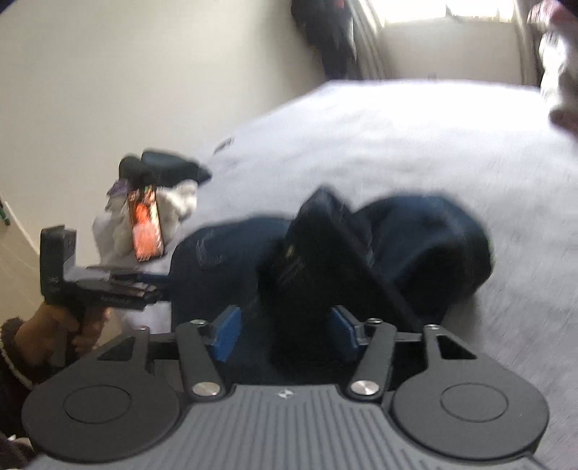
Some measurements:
Which is nearer in depth, pixel (397, 139) or the jeans seen at (426, 246)? Reply in plain English. Between the jeans seen at (426, 246) and pixel (397, 139), the nearer to the camera turns out to be the jeans seen at (426, 246).
Which is nearer in depth, pixel (338, 80) or pixel (504, 295)? Reply in plain English. Between pixel (504, 295) and pixel (338, 80), the nearer to the camera turns out to be pixel (504, 295).
Which is nearer in depth, pixel (336, 127) or pixel (302, 120)? Reply in plain English. Between pixel (302, 120) and pixel (336, 127), the nearer to the camera turns out to be pixel (336, 127).
Which is nearer in depth, pixel (163, 229) or pixel (303, 100)? Reply in plain English. Between pixel (303, 100) and pixel (163, 229), the nearer to the camera turns out to be pixel (163, 229).
How much is the distance from pixel (338, 80) to the jeans seen at (426, 246)? Measure in cm. No need to be exact. Reply in plain English. In the real scene, pixel (338, 80) and the jeans seen at (426, 246) are separated by 245 centimeters, point to point.
Give me the direct distance from pixel (163, 229) to pixel (397, 139). Measure in cm. No need to be exact. Reply in plain English. Pixel (397, 139) lies at a distance from pixel (163, 229) of about 60 centimeters.
Between pixel (303, 100) and pixel (302, 120), what's the distance? Measure in cm. No need to be exact. Reply in plain English. The segment joining pixel (303, 100) and pixel (302, 120) has a length of 48 centimeters.
